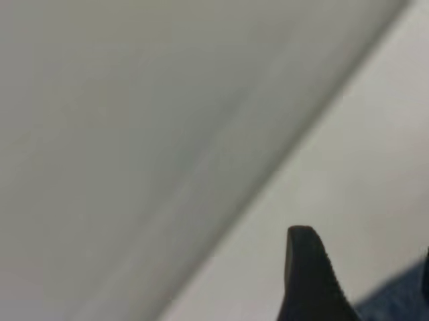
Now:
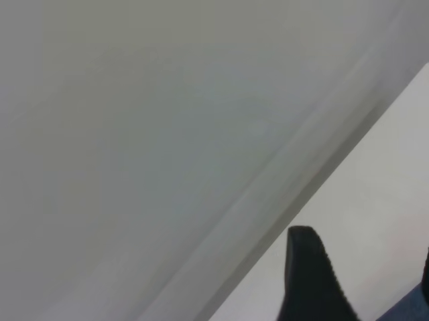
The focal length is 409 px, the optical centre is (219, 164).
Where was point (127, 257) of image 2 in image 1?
[89, 171]
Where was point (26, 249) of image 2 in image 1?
out of view
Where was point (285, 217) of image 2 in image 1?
[305, 118]
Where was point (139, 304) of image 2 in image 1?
[117, 230]
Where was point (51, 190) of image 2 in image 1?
out of view
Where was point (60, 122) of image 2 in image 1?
out of view
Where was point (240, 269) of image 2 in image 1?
[246, 184]
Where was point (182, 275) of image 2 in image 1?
[172, 194]
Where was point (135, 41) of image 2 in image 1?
out of view
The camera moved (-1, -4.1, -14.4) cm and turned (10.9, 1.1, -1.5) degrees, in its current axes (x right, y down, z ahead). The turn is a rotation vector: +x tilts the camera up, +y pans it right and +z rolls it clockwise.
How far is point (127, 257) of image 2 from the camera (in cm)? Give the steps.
In image 1: (89, 171)
Lens distortion: small
Corrected for the turn = (89, 171) rotated by (-10.9, -1.1, 1.5) degrees = (76, 247)
Shift in x = 76 - 127 = -51 px
Pixels from centre = 76 - 219 = -143 px
Depth = (focal length * move right - pixels from centre * move ahead) / shift = (409 * (-1) - (-143) * (-14.4)) / (-51) = (-409 - 2059.2) / (-51) = -2468.2 / (-51) = 48.4 cm
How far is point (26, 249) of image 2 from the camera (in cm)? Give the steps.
In image 1: out of view, so can't triangulate
Depth: about 39.5 cm
